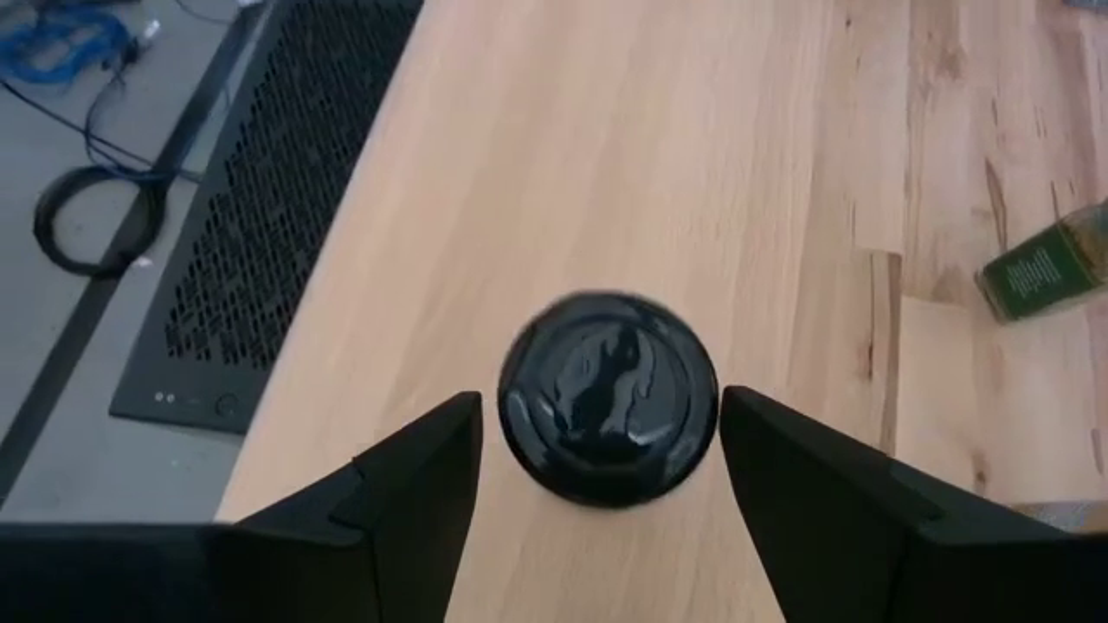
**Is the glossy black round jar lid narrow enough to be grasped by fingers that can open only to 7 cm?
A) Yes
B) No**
A

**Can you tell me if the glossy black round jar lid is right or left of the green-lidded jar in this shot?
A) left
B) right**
A

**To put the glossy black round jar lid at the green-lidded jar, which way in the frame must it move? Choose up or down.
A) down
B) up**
B

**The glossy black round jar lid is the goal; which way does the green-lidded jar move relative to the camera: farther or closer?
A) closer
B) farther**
A

